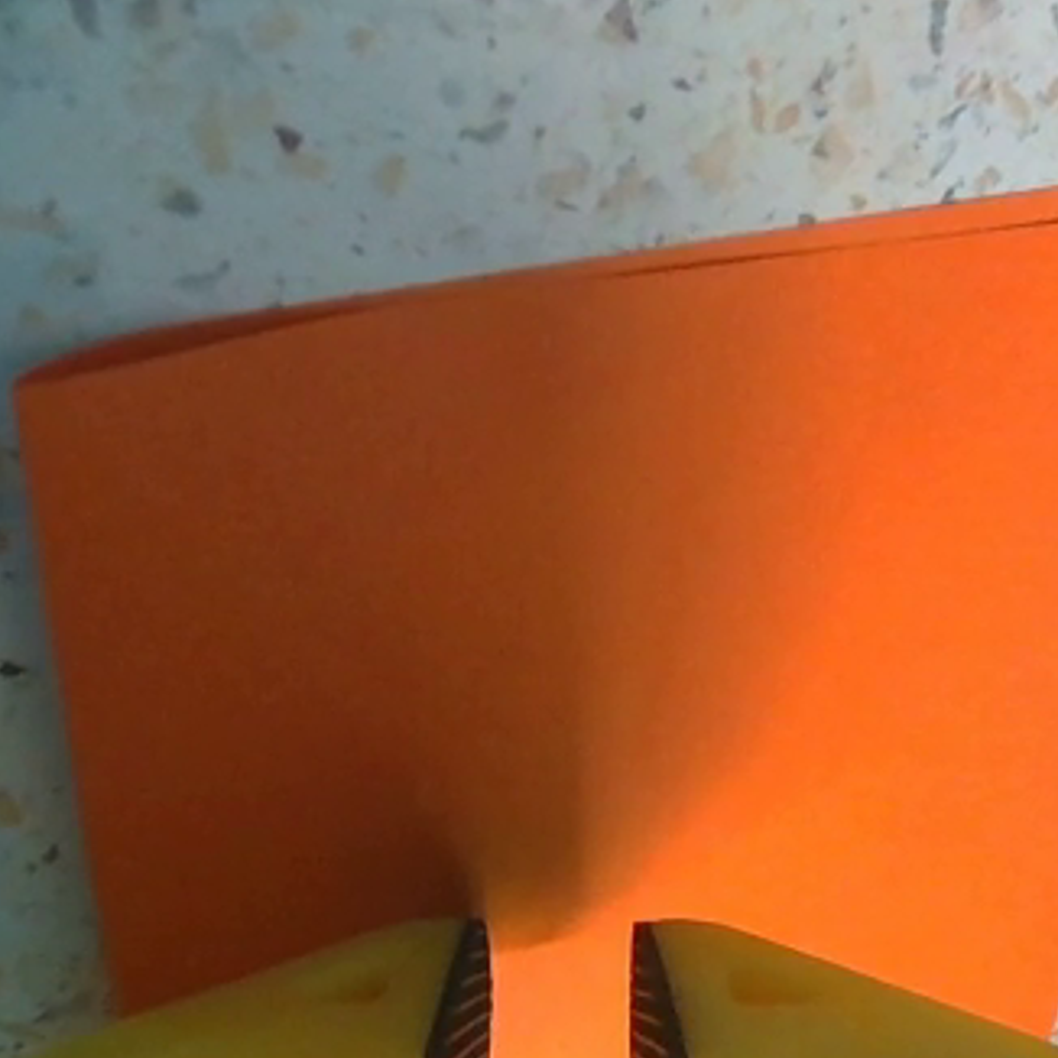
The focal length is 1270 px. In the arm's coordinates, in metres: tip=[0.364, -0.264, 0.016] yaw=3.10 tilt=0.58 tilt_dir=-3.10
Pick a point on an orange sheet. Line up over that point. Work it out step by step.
Orange sheet: pixel (579, 598)
Going straight down, the gripper lands at: (535, 954)
Gap right in the image ≈ 0.004 m
Gap up in the image ≈ 0.030 m
Image right, in the arm's axes = (cos(yaw), sin(yaw)) = (cos(3.10), sin(3.10)) = (-0.999, 0.042)
Image up, in the arm's axes = (-sin(yaw), cos(yaw)) = (-0.042, -0.999)
Move = gap right × image right + gap up × image up = 0.004 × (-0.999, 0.042) + 0.030 × (-0.042, -0.999) = (-0.005, -0.030) m
New position = tip + move = (0.364, -0.264) + (-0.005, -0.030) = (0.359, -0.294) m
Distance to move = √((-0.005)² + (-0.030)²) = 0.030 m
Lined up already (within 0.02 m)? 0.030 ≥ 0.02, so no
